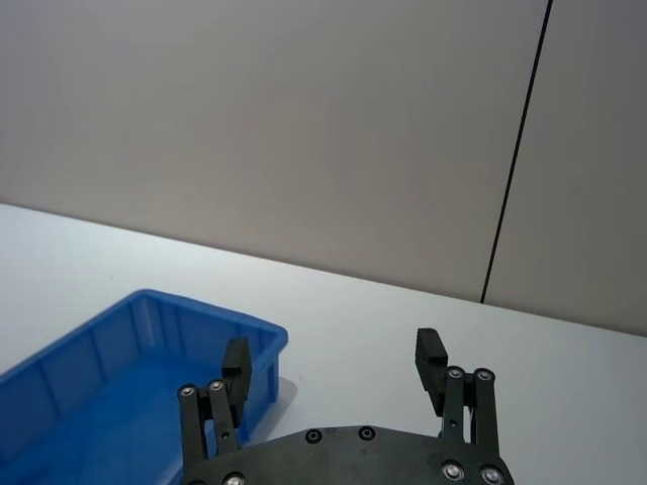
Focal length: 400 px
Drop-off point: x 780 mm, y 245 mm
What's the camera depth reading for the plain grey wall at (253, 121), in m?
Approximately 0.572 meters.
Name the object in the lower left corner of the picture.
blue plastic bin
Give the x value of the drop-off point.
780 mm
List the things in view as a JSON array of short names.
["blue plastic bin", "black gripper", "white tabletop", "pale wall"]
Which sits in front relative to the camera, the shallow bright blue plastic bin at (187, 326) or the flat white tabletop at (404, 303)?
The shallow bright blue plastic bin.
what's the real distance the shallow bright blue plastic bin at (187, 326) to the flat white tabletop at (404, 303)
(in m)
Approximately 0.281 meters.
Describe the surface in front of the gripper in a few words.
a plain white tabletop
